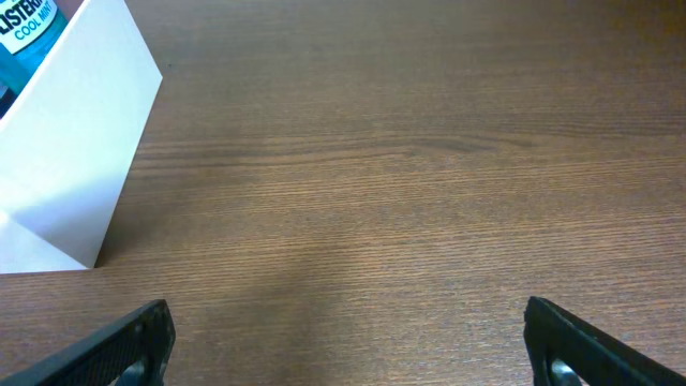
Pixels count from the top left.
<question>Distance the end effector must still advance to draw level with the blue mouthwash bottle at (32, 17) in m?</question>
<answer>0.182 meters</answer>
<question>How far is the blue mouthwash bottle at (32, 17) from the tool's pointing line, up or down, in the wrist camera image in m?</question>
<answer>Up 0.081 meters</answer>
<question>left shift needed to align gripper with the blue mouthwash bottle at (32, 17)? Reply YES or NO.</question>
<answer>YES</answer>
